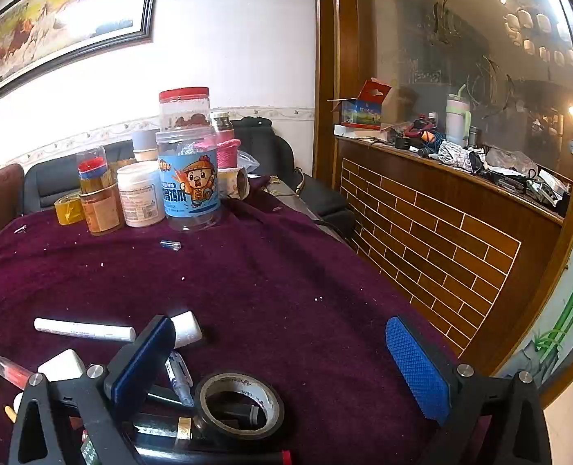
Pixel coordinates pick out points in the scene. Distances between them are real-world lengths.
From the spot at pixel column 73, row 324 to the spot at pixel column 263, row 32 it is 179.4 cm.
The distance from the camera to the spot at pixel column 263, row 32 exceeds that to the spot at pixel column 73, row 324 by 109.9 cm.
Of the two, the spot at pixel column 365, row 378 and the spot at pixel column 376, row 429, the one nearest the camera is the spot at pixel column 376, row 429.
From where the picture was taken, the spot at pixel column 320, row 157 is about 153.7 cm away.
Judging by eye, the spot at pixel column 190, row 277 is 27.9 cm from the camera.
